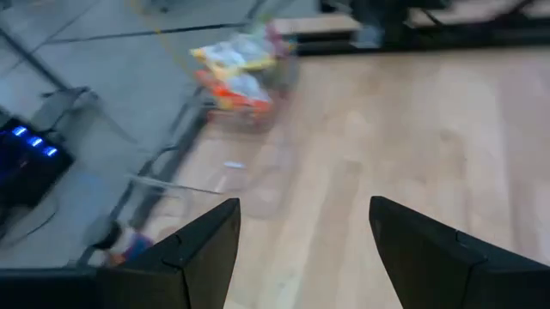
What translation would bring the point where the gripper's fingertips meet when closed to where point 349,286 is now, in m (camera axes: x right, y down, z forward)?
(0.080, 0.143, 0.237)

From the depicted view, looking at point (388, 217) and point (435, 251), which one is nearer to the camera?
point (435, 251)

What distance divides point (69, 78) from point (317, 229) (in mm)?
3702

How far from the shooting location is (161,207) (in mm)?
508

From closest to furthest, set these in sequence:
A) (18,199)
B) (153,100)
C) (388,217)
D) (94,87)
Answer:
(388,217)
(18,199)
(153,100)
(94,87)

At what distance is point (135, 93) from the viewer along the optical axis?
2.507 m

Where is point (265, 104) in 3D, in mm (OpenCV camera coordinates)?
(-21, -98, 518)

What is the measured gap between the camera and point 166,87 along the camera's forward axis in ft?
7.967

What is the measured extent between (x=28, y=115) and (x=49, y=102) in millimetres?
207

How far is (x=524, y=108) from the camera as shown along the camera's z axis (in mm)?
423

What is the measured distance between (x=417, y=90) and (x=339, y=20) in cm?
31.2

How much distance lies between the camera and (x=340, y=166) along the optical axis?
0.454 m

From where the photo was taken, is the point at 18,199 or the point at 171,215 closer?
the point at 171,215

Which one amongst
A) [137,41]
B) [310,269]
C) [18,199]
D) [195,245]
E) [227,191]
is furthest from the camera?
[137,41]

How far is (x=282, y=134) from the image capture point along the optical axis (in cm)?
53.2

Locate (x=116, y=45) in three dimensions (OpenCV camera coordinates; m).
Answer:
(-1.912, -1.325, 3.277)

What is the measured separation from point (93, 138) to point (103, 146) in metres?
0.186

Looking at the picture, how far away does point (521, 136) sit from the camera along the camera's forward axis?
39.9cm

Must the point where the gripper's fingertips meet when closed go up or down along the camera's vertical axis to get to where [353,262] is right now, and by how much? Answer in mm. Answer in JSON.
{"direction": "down", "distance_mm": 118}

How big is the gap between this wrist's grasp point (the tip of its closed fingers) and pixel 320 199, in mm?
328

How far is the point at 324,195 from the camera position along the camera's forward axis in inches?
16.97

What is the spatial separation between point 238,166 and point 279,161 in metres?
0.079

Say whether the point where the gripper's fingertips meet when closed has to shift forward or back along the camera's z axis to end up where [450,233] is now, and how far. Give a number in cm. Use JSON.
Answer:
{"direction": "back", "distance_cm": 3.8}

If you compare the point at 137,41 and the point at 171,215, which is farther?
the point at 137,41

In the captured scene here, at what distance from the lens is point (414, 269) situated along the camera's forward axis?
77mm

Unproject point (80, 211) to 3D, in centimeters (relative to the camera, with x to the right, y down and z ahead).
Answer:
(-128.7, 35.5, 180.0)
